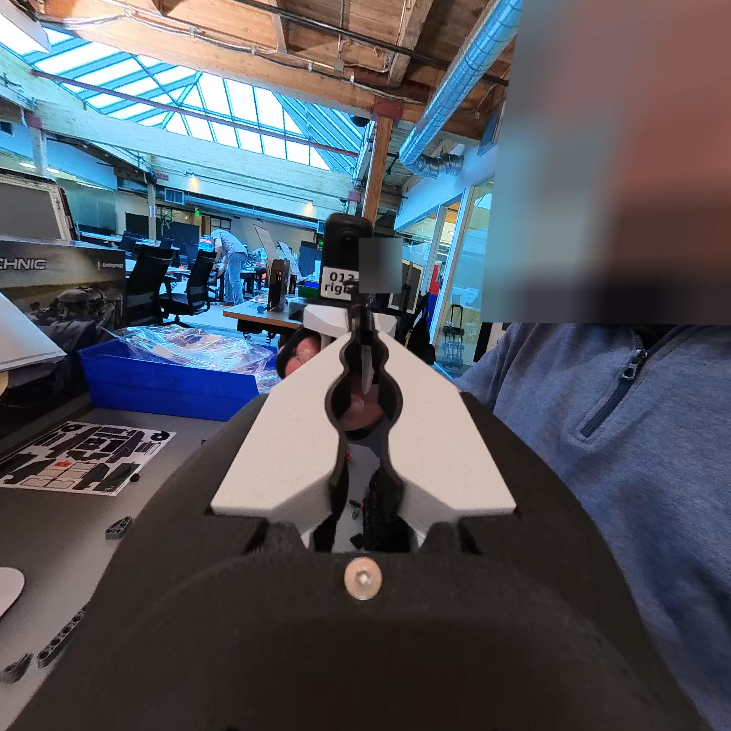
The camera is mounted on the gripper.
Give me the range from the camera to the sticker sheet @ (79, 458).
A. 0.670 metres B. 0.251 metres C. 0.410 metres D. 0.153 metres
C
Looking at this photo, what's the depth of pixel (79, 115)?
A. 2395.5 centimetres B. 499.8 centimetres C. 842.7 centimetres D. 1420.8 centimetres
B
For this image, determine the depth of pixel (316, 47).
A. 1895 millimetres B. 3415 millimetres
B
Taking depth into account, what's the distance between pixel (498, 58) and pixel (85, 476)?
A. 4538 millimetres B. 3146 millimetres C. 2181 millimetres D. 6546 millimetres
A
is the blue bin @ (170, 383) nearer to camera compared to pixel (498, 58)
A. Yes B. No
A
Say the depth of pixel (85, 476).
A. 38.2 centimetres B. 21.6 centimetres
A
